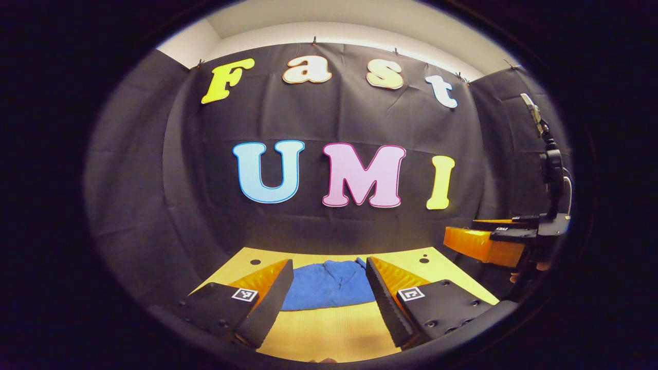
Question: what is distance of the point at 238,301 to the camera
Report lengths in centimetres. Round it. Tell me briefly.
Answer: Its depth is about 5 centimetres.

Question: Report the depth value at the point at 470,184. Report lengths in centimetres. Round it. Tell me briefly.
Answer: 59 centimetres.

Question: How far is the point at 437,195 from where the picture was taken (centimetres)? Round it. Tell me briefly.
Answer: Its depth is about 60 centimetres.

Question: What's the camera's distance to the point at 466,215 (centimetres)? Round it. Tell me briefly.
Answer: Roughly 62 centimetres from the viewpoint.

Question: Could you work out the distance between the point at 459,166 and the point at 466,215 (centimetres)? Round it. Tell me briefly.
Answer: Estimated: 30 centimetres.

Question: what depth is the point at 442,165 at
Report lengths in centimetres. Round it. Tell me briefly.
Answer: It's 57 centimetres away.

